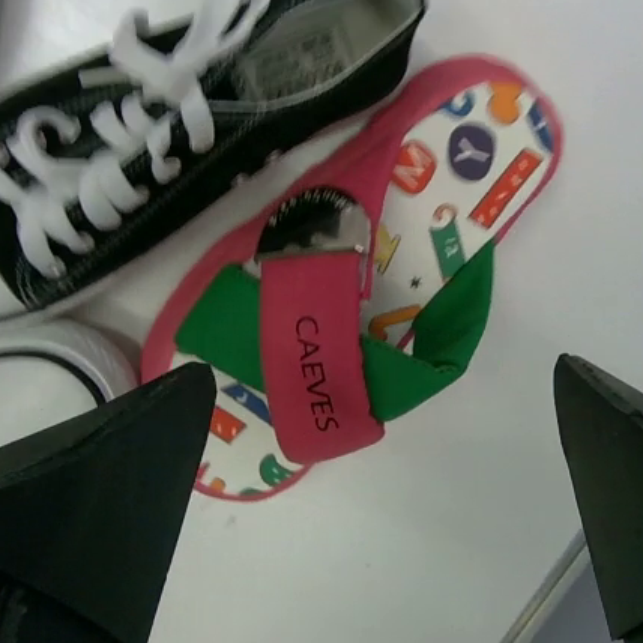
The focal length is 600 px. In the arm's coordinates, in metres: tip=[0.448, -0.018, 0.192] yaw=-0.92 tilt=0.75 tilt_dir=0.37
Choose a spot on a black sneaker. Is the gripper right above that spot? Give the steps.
Black sneaker: at (62, 176)
Where the gripper would land: (335, 307)
Gap right in the picture ≈ -0.099 m
Gap up in the picture ≈ 0.053 m
Picture right, in the arm's axes = (cos(yaw), sin(yaw)) = (cos(-0.92), sin(-0.92)) = (0.606, -0.796)
Picture up, in the arm's axes = (-sin(yaw), cos(yaw)) = (0.796, 0.606)
Move = gap right · picture right + gap up · picture up = -0.099 · (0.606, -0.796) + 0.053 · (0.796, 0.606) = (-0.018, 0.111) m
New position = tip + move = (0.448, -0.018) + (-0.018, 0.111) = (0.430, 0.093) m
Distance to move = √((-0.018)² + 0.111²) = 0.112 m
Lined up (within 0.02 m)? 0.112 ≥ 0.02, so no
